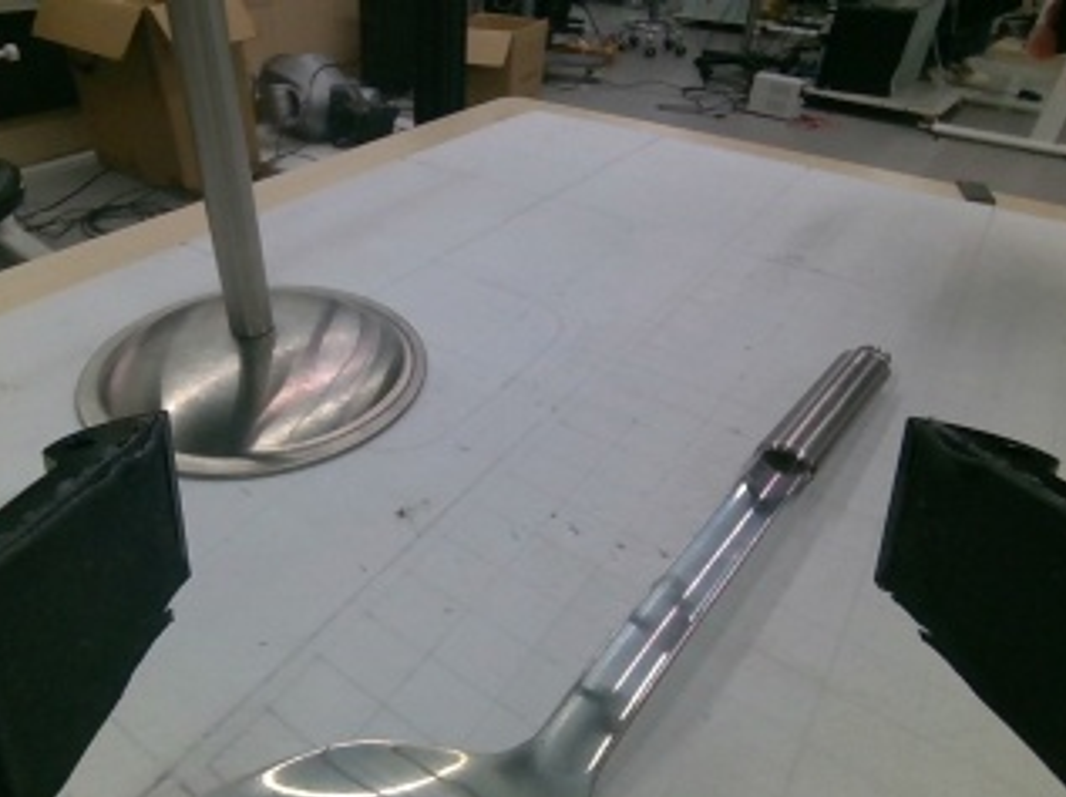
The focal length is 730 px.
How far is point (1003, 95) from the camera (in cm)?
334.3
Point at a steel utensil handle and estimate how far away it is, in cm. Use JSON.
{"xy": [593, 714], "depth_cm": 19.6}
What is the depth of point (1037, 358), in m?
0.354
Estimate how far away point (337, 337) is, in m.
0.334
